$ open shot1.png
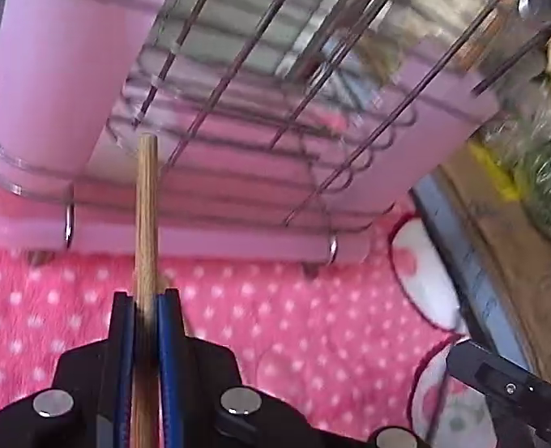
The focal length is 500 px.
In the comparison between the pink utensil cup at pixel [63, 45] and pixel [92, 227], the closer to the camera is the pink utensil cup at pixel [63, 45].
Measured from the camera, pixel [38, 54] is 15.9 centimeters away.
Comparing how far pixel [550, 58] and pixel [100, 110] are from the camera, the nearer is pixel [100, 110].
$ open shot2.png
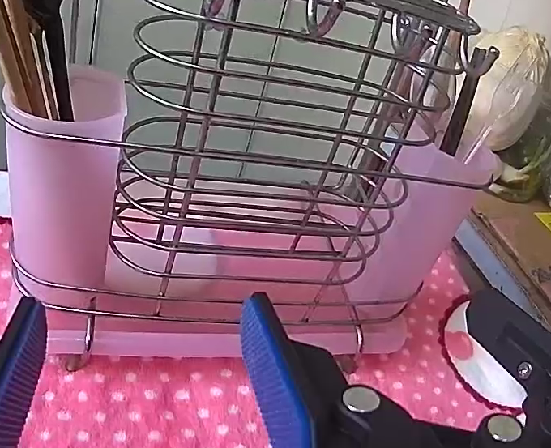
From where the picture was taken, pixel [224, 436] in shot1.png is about 7.9 centimeters away.
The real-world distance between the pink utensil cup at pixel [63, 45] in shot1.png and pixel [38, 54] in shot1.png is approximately 1.2 centimeters.
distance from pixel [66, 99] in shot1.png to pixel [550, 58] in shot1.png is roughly 63.1 centimeters
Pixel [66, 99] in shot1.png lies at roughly 18.0 centimeters from the camera.
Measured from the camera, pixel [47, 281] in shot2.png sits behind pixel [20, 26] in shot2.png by 5.9 centimeters.
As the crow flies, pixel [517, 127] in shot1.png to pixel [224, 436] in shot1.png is 64.3 centimeters.
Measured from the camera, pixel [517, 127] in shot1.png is 60.5 centimeters away.
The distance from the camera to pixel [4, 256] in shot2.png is 32.1 centimeters.
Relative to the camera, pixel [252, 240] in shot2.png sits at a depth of 36.7 centimeters.
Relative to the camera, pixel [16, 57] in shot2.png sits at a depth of 19.1 centimeters.
